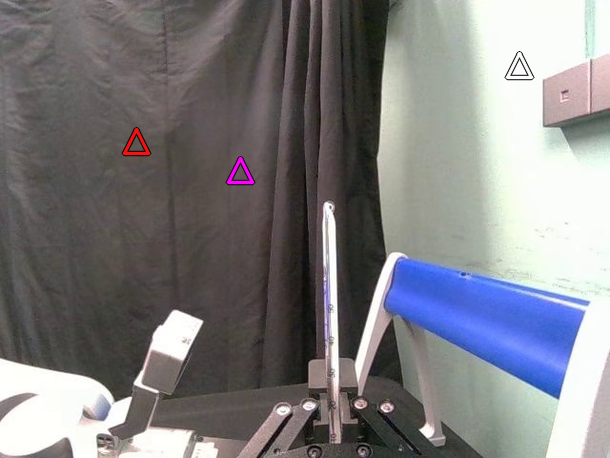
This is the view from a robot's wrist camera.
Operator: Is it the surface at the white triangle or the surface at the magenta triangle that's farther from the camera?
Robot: The surface at the magenta triangle is the farther one.
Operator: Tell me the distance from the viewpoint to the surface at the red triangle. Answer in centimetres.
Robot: 119.4 cm, roughly.
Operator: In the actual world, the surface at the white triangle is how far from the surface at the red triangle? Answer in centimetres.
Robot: About 107.4 cm.
